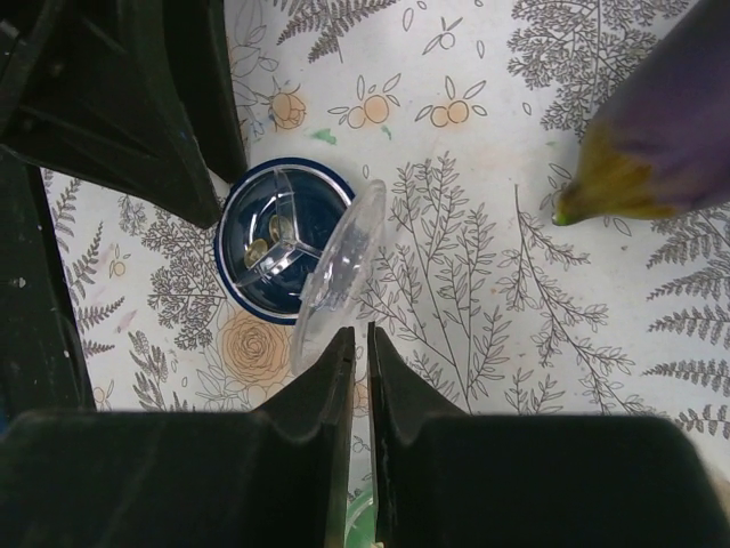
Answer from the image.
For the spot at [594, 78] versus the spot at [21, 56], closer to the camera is the spot at [21, 56].
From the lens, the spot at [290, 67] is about 8.4 inches away.
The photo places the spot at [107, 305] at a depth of 9.7 inches.
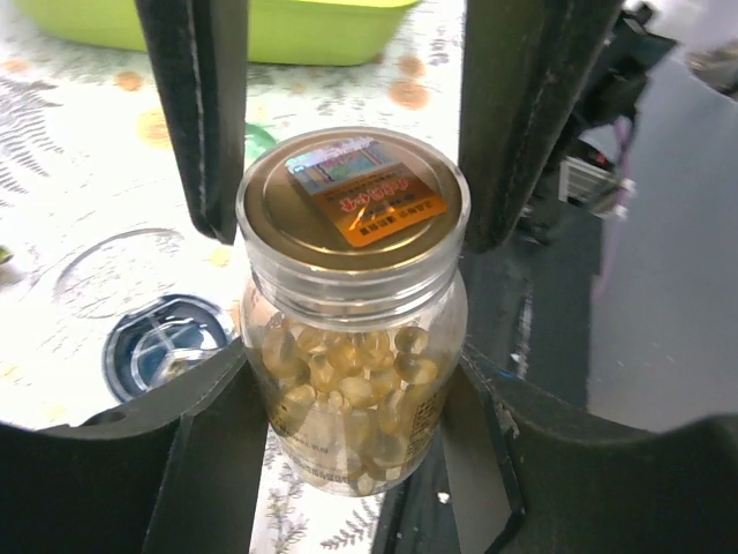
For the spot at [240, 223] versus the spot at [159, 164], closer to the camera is the spot at [240, 223].
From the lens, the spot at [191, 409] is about 3.2 inches away.
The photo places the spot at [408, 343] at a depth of 3.3 inches.
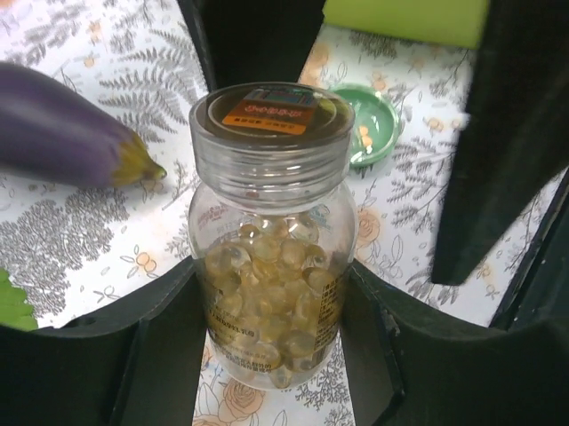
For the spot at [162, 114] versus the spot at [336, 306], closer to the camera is the spot at [336, 306].
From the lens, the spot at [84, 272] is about 9.9 inches away.
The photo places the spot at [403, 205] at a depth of 11.0 inches.
